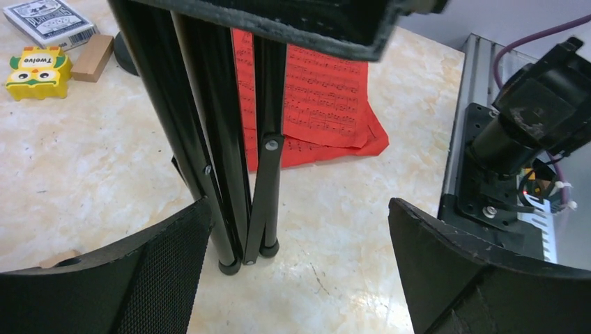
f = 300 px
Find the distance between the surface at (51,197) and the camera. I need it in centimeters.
Maybe 27.3 centimetres.

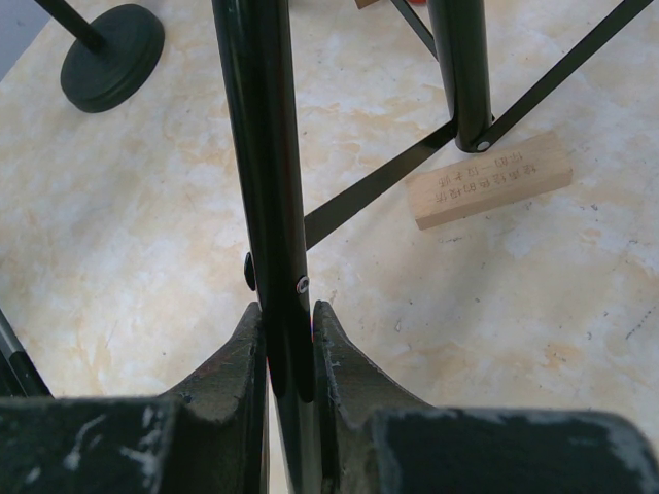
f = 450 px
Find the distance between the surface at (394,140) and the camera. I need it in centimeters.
Maybe 26.5 centimetres.

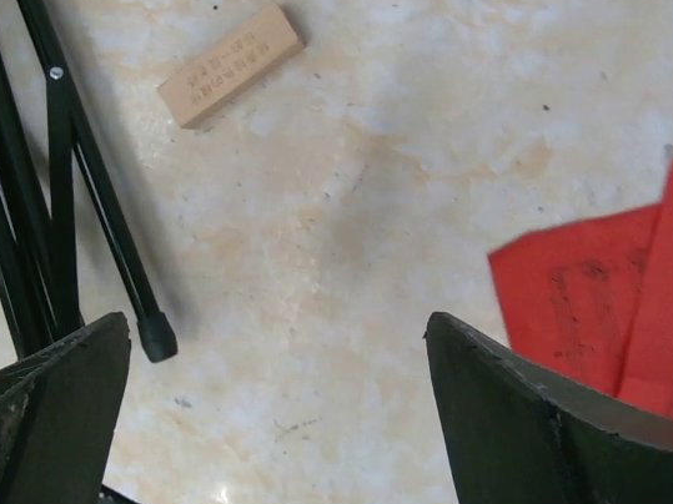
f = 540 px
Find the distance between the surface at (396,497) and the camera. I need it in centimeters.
Maybe 30.1 centimetres.

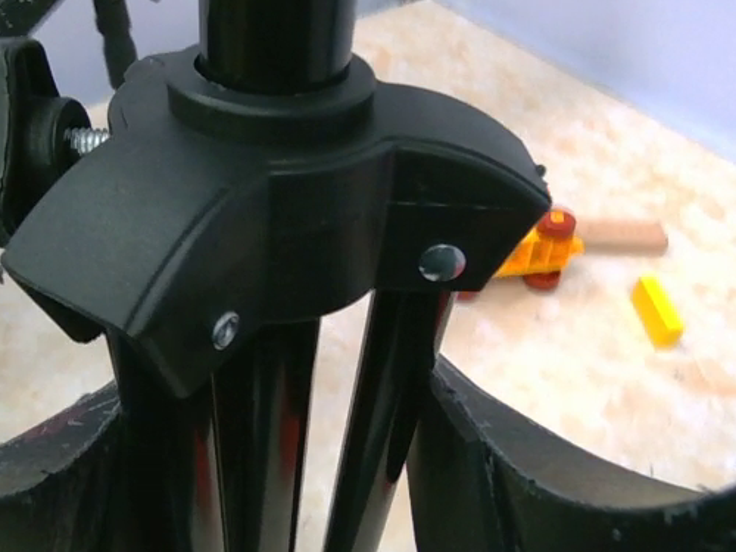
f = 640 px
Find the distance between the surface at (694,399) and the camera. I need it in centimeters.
Maybe 44.7 centimetres.

